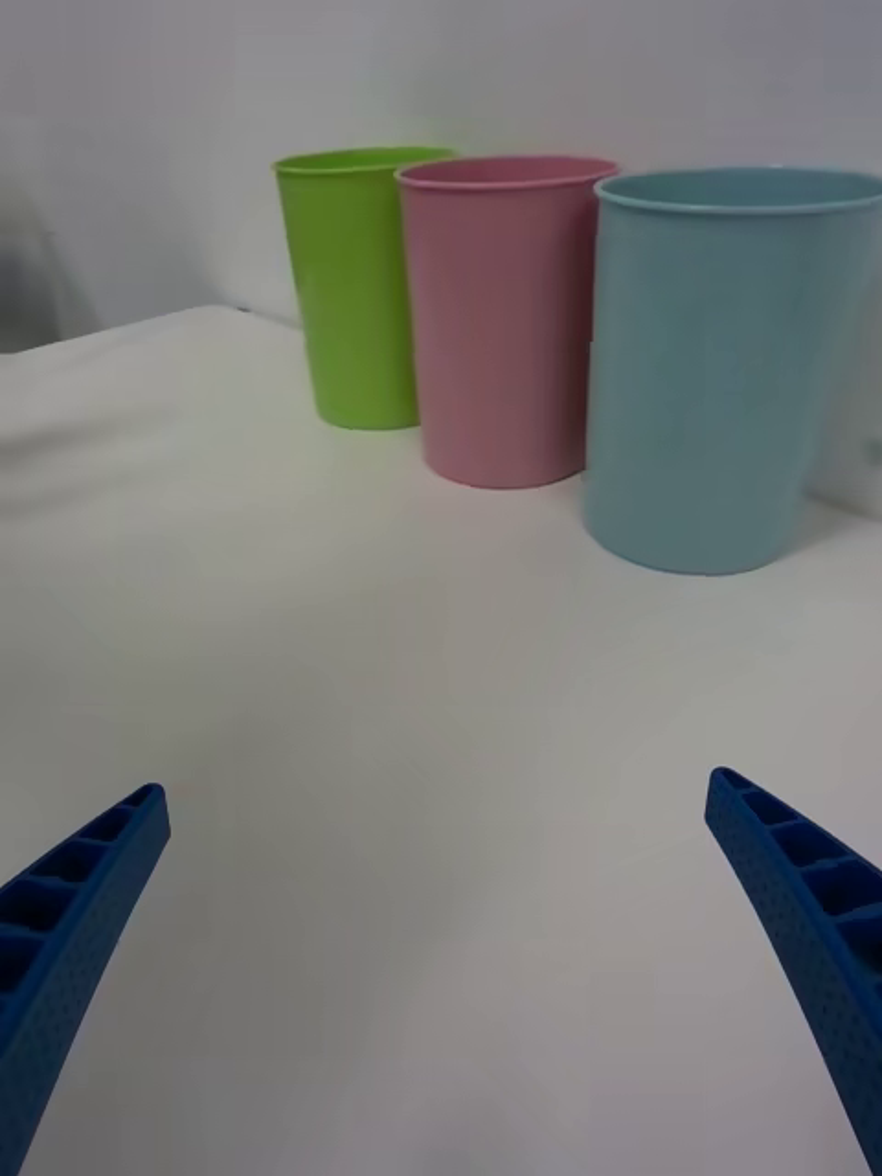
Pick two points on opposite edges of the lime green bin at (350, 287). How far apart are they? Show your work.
Physical size ≈ 26.8 cm
Opposite edges: (363, 150), (382, 430)
Size in pixels = sqrt((382 - 363)^2 + (430 - 150)^2) = 281 px
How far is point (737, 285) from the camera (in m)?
0.37
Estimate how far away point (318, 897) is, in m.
0.30
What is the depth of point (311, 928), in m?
0.29
